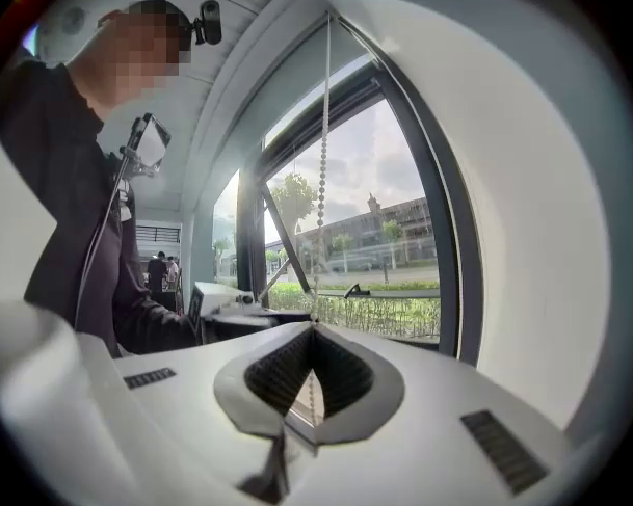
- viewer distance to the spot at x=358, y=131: 502mm
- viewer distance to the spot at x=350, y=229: 702mm
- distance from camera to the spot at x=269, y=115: 657mm
